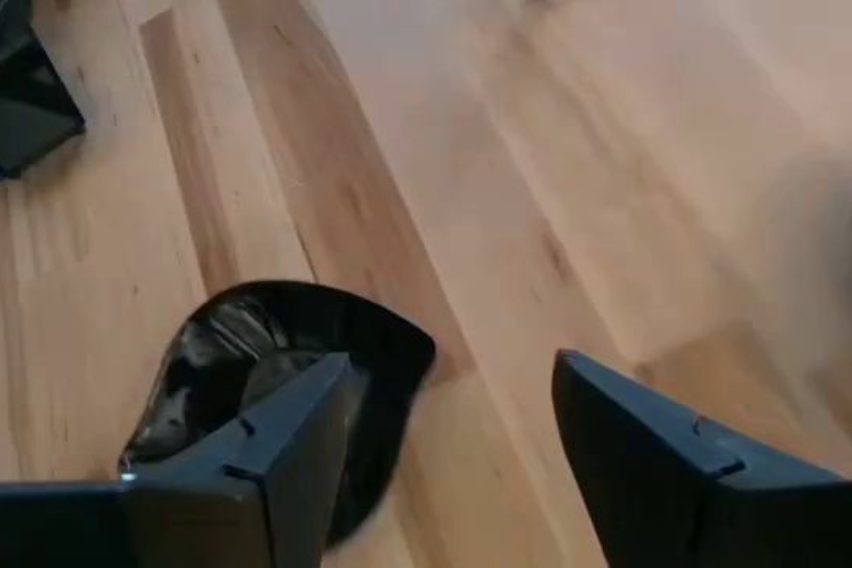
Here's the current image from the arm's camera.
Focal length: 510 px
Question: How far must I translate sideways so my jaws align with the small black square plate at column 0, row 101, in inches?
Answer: left by 8.2 in

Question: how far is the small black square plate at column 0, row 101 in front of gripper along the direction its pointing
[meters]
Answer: approximately 0.163 m

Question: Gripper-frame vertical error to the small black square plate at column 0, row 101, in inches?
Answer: up by 2.1 in

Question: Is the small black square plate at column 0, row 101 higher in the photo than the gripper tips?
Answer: yes

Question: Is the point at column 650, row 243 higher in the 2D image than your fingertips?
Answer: yes

